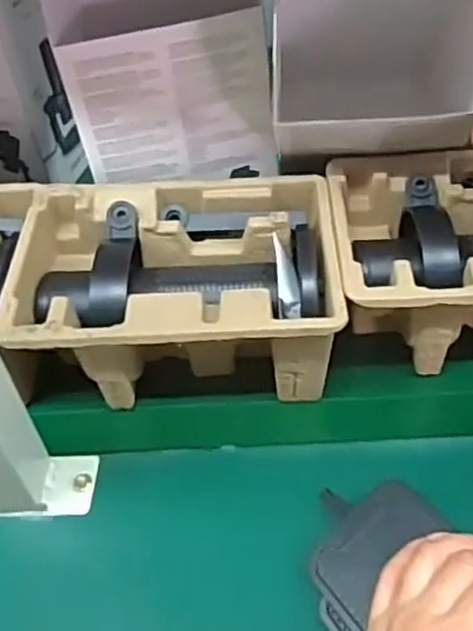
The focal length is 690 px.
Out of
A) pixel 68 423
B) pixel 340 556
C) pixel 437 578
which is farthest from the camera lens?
pixel 68 423

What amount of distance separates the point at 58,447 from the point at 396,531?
9.07 inches

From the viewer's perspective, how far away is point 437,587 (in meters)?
0.384

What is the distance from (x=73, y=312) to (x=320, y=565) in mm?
217

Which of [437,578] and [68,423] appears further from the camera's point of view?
[68,423]

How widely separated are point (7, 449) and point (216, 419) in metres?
0.166

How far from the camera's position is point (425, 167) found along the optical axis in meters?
0.536

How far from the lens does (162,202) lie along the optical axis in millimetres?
531

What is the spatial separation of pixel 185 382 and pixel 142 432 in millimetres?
51

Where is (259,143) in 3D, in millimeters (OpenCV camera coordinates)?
(19, -141, 551)

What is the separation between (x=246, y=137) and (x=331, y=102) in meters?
0.115

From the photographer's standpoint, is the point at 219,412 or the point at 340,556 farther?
the point at 219,412

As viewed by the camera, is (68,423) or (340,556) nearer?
(340,556)

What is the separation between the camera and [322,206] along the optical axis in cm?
50.5

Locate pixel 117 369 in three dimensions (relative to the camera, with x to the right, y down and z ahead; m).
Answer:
(-0.082, 0.034, 0.498)

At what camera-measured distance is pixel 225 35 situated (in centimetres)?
46.8

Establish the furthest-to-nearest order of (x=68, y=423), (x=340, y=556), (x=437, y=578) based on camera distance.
(x=68, y=423) → (x=340, y=556) → (x=437, y=578)

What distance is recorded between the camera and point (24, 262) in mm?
488

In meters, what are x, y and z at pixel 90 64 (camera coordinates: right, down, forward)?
(-0.102, -0.175, 0.463)

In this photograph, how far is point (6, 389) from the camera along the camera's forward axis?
424mm

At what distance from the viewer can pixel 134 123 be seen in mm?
511

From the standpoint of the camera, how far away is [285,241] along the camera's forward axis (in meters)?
0.513

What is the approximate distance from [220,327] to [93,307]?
92 mm
